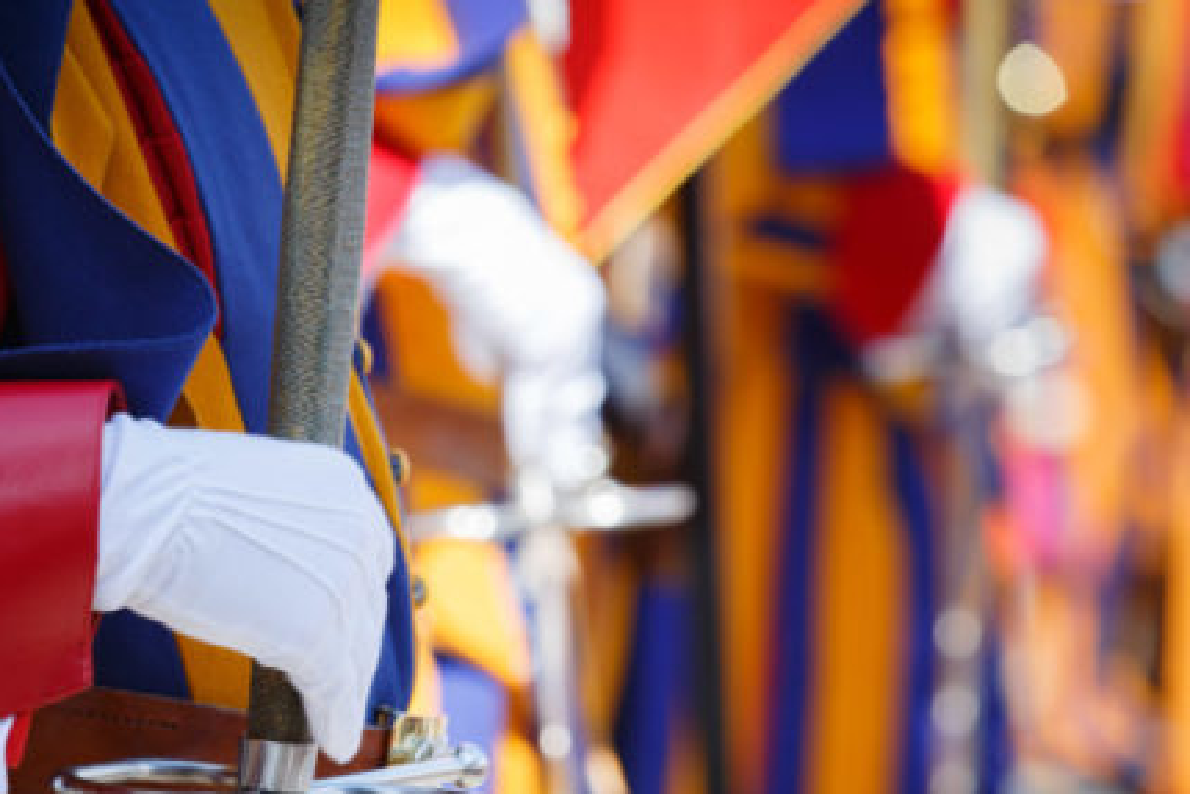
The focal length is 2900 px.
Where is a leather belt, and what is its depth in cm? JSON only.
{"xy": [142, 740], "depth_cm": 130.3}
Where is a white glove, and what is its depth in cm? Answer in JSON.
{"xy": [244, 560], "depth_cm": 119.7}
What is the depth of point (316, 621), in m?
1.201
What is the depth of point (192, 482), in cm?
119.2
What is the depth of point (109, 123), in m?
1.306
